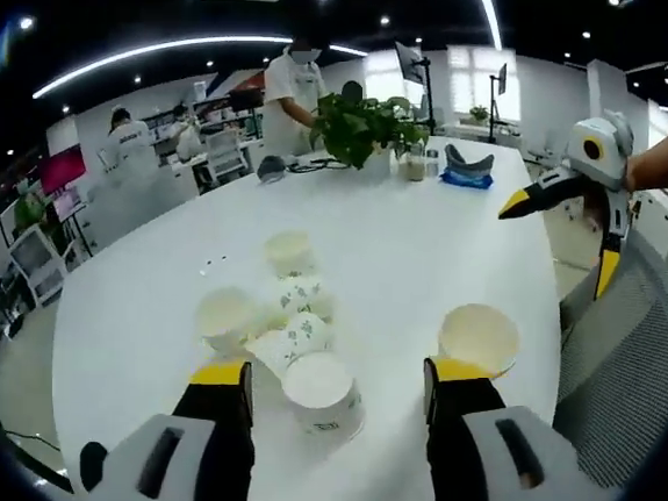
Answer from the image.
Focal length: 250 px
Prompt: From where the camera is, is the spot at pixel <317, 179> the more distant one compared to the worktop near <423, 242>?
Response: yes

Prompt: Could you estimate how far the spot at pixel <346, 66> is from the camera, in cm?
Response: 500.4 cm

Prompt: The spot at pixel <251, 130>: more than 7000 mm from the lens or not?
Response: no

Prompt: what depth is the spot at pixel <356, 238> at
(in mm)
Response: 492 mm

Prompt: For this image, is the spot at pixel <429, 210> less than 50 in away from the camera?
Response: yes

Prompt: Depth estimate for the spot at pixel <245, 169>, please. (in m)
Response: 2.949 m

